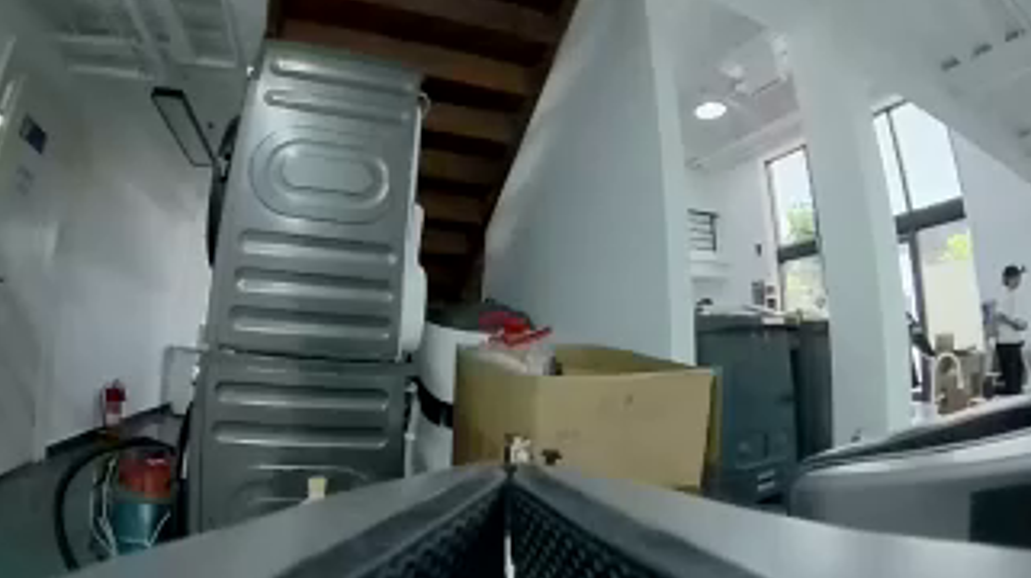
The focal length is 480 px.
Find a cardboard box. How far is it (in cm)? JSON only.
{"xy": [586, 412], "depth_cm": 102.6}
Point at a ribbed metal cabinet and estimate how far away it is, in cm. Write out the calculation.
Pixel: (300, 303)
Endpoints: (225, 193), (407, 211)
Size in the image = sqrt((407 - 225)^2 + (211 - 193)^2) = 183 px
True size ≈ 46.4 cm
Depth = focal length * true size / size in the image = 480 * 46.4 / 183 = 121.7 cm
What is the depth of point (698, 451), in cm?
114.1
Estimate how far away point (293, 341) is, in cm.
108.5
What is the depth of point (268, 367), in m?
1.05
